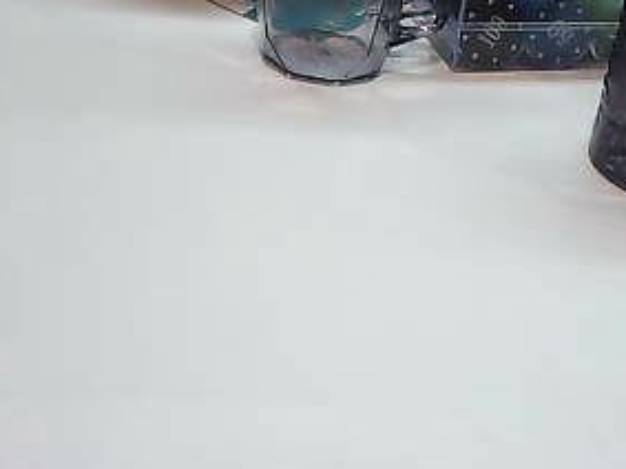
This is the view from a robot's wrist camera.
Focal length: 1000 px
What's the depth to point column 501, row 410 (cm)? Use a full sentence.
The z-distance from the camera to point column 501, row 410 is 31.5 cm.
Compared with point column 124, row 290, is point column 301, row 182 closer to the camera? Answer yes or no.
no
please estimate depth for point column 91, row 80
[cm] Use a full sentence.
The picture puts point column 91, row 80 at a depth of 46.8 cm.
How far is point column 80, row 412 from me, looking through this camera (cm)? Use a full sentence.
From the lens, point column 80, row 412 is about 30.4 cm away.
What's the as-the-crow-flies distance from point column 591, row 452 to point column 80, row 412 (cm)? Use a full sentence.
The straight-line distance between point column 591, row 452 and point column 80, row 412 is 15.1 cm.
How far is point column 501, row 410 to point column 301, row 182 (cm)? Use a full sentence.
Point column 301, row 182 lies at a distance from point column 501, row 410 of about 13.9 cm.
